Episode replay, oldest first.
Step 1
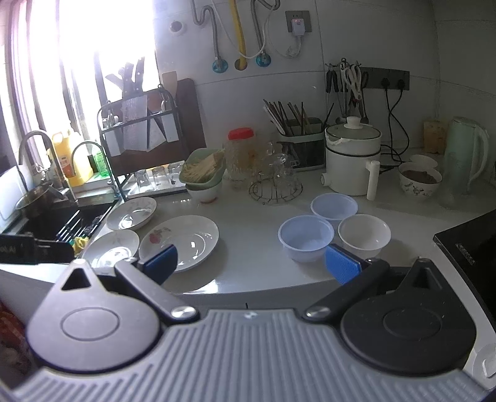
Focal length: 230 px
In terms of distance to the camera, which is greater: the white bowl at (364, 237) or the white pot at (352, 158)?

The white pot.

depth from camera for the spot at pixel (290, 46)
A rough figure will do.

700 millimetres.

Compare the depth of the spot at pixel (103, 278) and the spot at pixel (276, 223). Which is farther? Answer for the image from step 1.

The spot at pixel (276, 223).

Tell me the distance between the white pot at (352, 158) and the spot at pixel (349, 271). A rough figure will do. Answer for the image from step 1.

536 millimetres.

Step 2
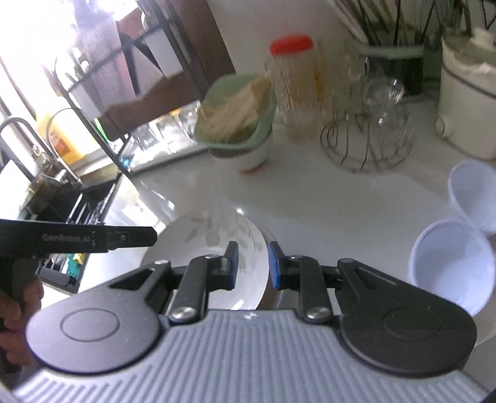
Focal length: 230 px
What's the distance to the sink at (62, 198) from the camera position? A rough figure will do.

723 millimetres.

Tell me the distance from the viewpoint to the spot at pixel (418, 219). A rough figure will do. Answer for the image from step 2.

249 millimetres.

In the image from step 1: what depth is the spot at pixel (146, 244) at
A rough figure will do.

521 millimetres.

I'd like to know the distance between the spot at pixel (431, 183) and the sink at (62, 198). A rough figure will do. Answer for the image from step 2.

1163 millimetres.

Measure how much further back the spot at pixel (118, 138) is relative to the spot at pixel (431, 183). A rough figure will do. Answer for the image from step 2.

263 millimetres.

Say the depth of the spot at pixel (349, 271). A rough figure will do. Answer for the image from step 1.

100 millimetres.

